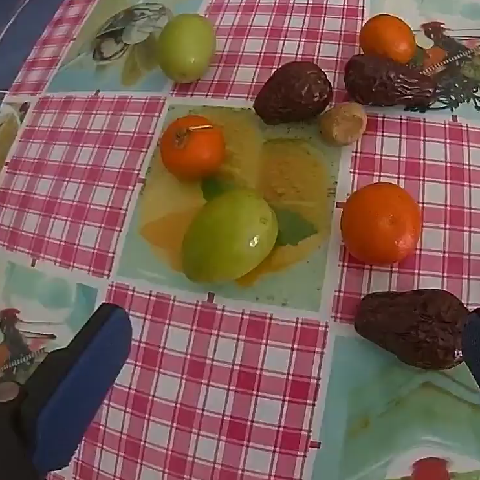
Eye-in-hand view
direct distance the green oval fruit at x=233, y=232–the wrinkled dark date at x=416, y=326:
9.0 centimeters
grip width for the green oval fruit at x=233, y=232:
3.6 centimeters
